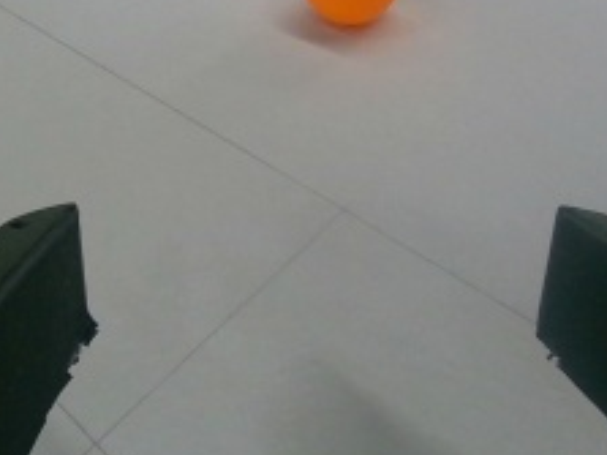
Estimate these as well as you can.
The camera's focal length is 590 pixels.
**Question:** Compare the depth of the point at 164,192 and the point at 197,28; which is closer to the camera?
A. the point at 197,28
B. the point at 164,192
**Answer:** B. the point at 164,192

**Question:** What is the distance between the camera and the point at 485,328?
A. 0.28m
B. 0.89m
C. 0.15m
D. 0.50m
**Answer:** C. 0.15m

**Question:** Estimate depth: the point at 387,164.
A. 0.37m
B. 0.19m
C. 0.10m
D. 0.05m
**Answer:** B. 0.19m

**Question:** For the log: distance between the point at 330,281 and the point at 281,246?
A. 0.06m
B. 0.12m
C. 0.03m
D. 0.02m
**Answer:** D. 0.02m

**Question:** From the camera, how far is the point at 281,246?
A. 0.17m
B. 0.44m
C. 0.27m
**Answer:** A. 0.17m

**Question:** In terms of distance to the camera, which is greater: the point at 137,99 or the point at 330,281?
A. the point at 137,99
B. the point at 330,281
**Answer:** A. the point at 137,99

